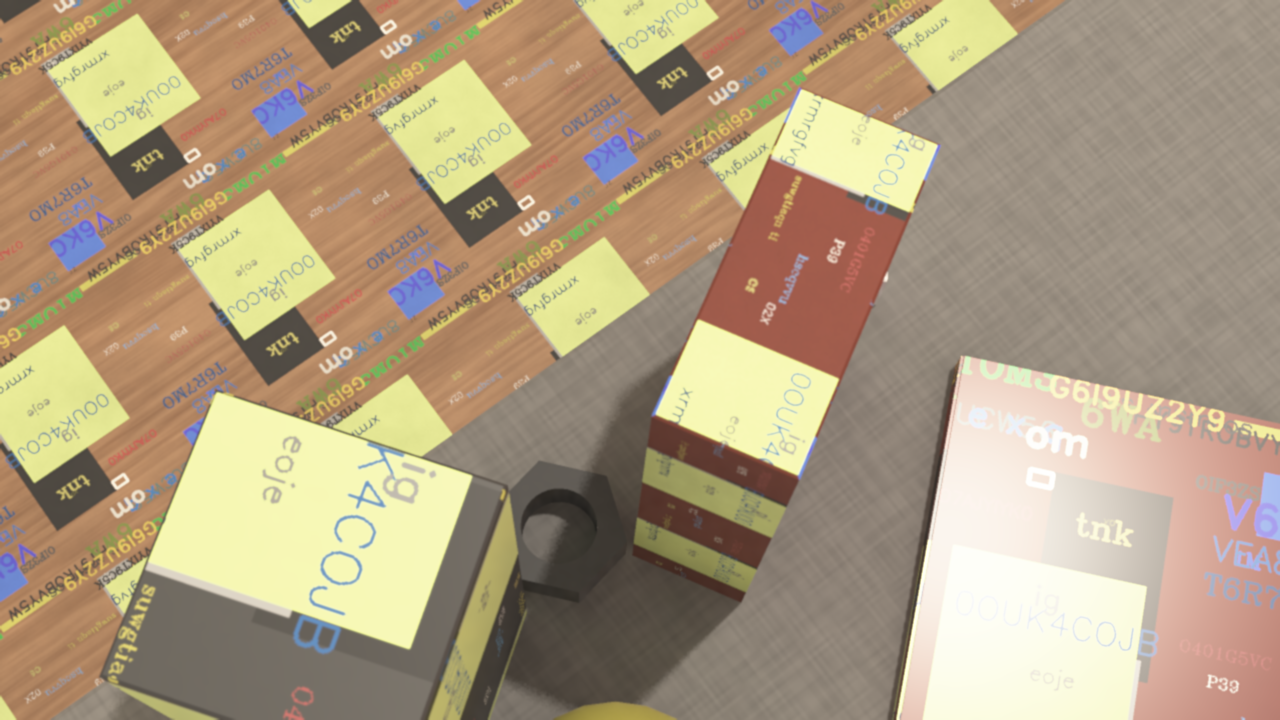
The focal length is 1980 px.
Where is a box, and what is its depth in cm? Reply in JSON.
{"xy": [774, 340], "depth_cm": 48.2}
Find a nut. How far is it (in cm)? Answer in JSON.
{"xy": [581, 495], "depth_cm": 62.9}
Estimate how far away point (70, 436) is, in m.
1.369
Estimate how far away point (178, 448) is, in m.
1.369
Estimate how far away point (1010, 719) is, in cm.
62.2
